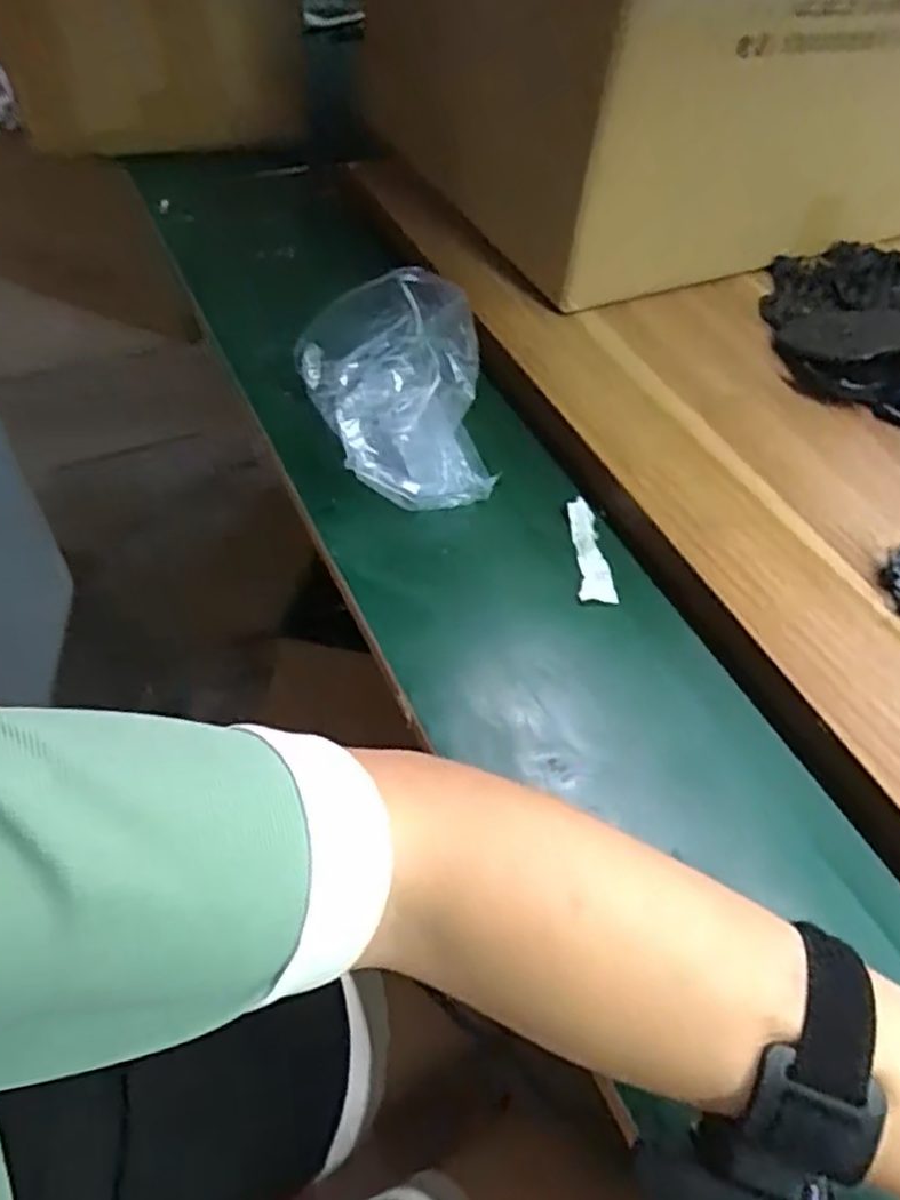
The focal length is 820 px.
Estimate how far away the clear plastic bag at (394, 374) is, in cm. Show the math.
Edge pixels: (403, 267), (405, 509)
True span ~ 16.0 cm
Span in pixels = sqrt((405 - 403)**2 + (509 - 267)**2) = 242 px
Depth = focal length * true span / span in pixels = 820 * 16.0 / 242 = 54.2 cm
